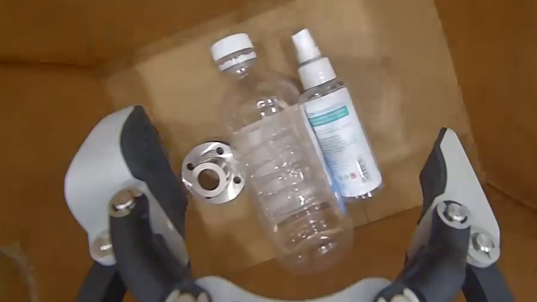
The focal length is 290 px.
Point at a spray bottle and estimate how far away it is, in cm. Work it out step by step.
Location: (335, 122)
Opposite edges: (298, 31), (365, 198)
Size in pixels = √((365 - 298)² + (198 - 31)²) = 180 px
Physical size ≈ 12.7 cm
Distance from the camera = focal length × physical size / size in pixels = 290 × 12.7 / 180 = 20.5 cm
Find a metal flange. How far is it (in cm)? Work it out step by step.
Location: (213, 177)
Opposite edges: (199, 145), (221, 203)
Size in pixels = √((221 - 199)² + (203 - 145)²) = 62 px
Physical size ≈ 5.2 cm
Distance from the camera = focal length × physical size / size in pixels = 290 × 5.2 / 62 = 24.3 cm
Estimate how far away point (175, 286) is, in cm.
6.2
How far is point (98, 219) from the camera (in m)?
0.085
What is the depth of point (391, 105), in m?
0.238
